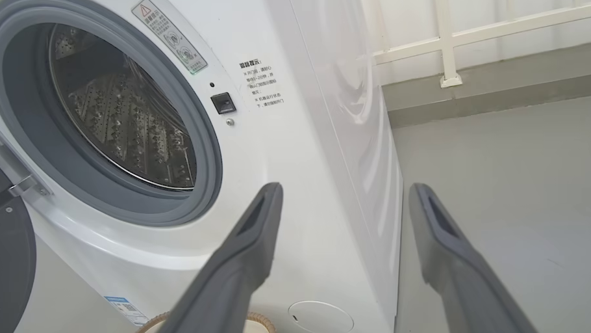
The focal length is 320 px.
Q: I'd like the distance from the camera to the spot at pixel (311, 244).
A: Its depth is about 0.388 metres.
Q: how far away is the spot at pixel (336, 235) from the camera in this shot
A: That's 0.366 metres.
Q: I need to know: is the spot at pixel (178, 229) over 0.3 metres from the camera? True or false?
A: True
